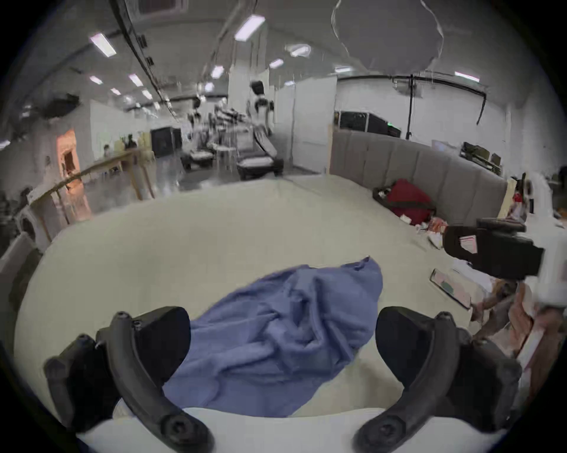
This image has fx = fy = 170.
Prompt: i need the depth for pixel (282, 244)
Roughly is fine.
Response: Roughly 18 inches.

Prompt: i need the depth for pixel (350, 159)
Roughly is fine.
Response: Roughly 39 inches.

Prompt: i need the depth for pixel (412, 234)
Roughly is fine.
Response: Roughly 21 inches.

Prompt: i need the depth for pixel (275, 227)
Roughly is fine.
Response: Roughly 21 inches.

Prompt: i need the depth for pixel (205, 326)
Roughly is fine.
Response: Roughly 9 inches.

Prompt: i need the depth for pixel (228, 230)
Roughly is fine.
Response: Roughly 20 inches.

